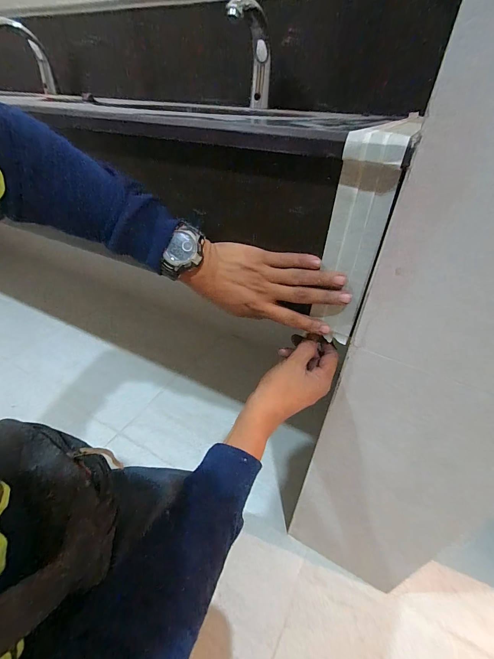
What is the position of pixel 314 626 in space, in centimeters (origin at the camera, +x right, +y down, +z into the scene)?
(13.4, 58.7, 59.5)

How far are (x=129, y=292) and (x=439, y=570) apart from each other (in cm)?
157.5

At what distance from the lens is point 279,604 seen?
2.049 feet

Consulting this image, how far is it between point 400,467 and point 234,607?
1.653 feet

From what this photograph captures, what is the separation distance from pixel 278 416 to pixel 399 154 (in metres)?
0.277

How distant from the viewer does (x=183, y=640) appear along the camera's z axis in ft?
0.825

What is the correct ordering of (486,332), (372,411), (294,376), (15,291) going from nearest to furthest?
(486,332) < (294,376) < (372,411) < (15,291)

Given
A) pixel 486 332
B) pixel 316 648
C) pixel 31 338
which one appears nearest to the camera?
pixel 486 332

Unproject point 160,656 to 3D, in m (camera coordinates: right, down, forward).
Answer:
(-0.070, 0.265, 0.244)

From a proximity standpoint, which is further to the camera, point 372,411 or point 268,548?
point 268,548

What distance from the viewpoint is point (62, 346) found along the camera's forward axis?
4.203 ft

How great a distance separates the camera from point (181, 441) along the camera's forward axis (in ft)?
2.991

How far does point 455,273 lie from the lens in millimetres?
272

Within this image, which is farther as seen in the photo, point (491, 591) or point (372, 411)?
point (491, 591)

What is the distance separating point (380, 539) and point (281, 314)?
482 mm

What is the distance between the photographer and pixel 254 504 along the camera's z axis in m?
0.805

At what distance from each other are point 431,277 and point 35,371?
1.365m

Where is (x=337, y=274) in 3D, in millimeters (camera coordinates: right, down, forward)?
(97, -58, 322)

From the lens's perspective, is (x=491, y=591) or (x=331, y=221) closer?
(x=331, y=221)

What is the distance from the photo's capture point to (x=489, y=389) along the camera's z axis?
11.93 inches

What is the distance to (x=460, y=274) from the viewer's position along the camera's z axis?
27.0 centimetres

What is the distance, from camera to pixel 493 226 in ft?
0.807

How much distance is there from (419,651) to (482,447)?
54.4 centimetres
